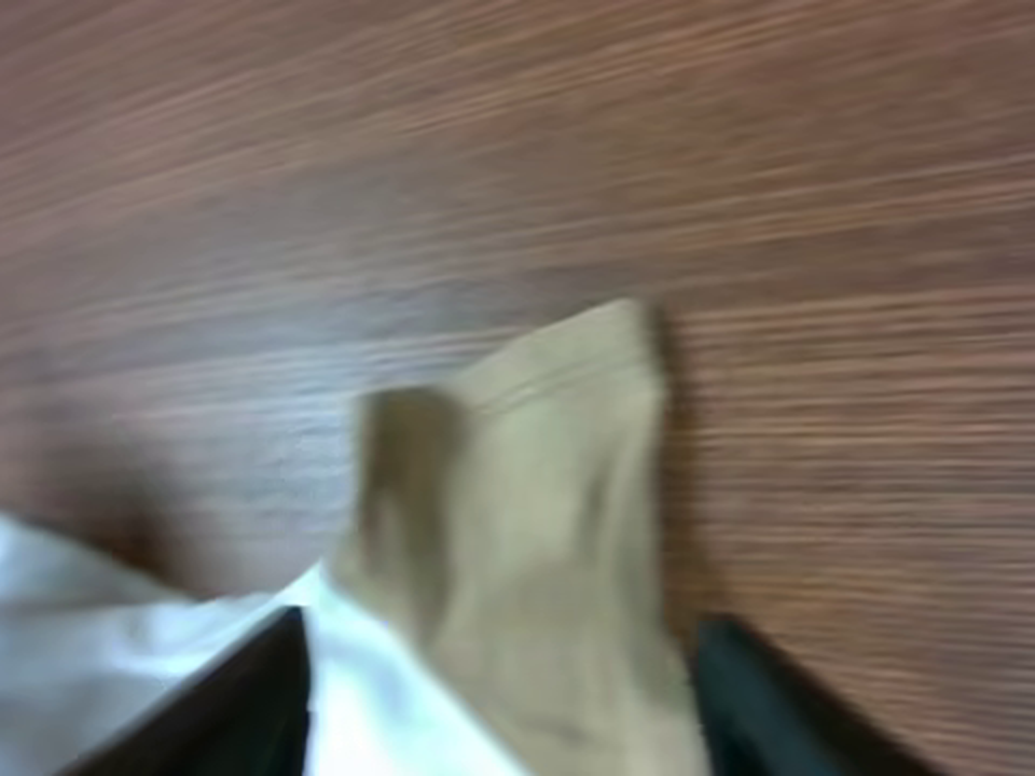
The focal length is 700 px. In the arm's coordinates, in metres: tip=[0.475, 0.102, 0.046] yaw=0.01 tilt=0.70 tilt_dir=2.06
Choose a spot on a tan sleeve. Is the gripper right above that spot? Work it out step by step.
Tan sleeve: pixel (494, 557)
Where the gripper would land: (616, 596)
Error right in the image ≈ -0.028 m
Error up in the image ≈ 0.007 m
Image right, in the arm's axes = (cos(yaw), sin(yaw)) = (cos(0.01), sin(0.01)) = (1.000, 0.010)
Image up, in the arm's axes = (-sin(yaw), cos(yaw)) = (-0.010, 1.000)
Move = error right * image right + error up * image up = -0.028 * (1.000, 0.010) + 0.007 * (-0.010, 1.000) = (-0.028, 0.007) m
Target = tip + move = (0.475, 0.102) + (-0.028, 0.007) = (0.447, 0.109) m
Distance to move = sqrt((-0.028)^2 + 0.007^2) = 0.029 m
Lined up (within 0.02 m)? 0.029 >= 0.02, so no
